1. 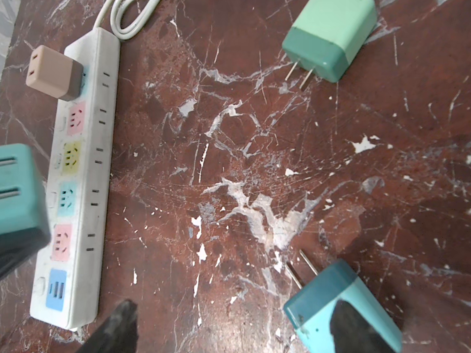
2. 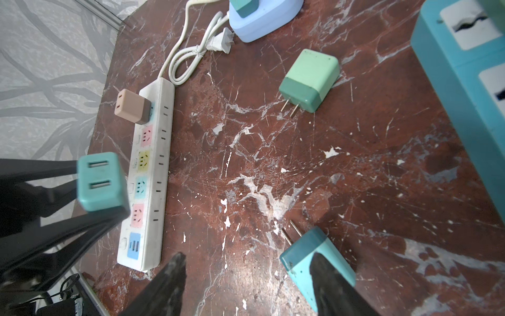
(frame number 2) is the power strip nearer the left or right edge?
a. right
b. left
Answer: b. left
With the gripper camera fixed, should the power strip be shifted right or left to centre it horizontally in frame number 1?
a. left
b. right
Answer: b. right
